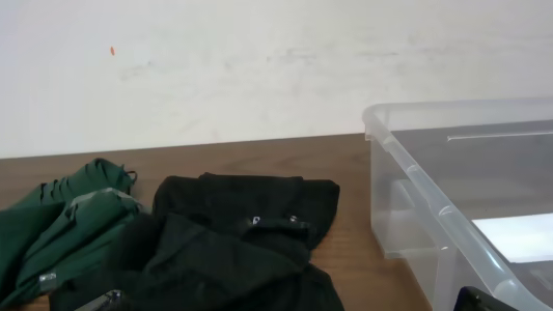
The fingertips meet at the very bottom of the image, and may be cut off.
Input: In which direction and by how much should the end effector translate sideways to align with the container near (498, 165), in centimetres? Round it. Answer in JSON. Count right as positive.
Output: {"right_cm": 24}
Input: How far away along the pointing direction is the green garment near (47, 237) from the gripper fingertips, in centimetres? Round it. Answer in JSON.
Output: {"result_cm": 19}
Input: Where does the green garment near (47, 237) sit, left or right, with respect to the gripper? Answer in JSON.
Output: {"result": "left"}
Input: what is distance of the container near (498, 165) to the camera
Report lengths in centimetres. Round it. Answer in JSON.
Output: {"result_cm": 38}
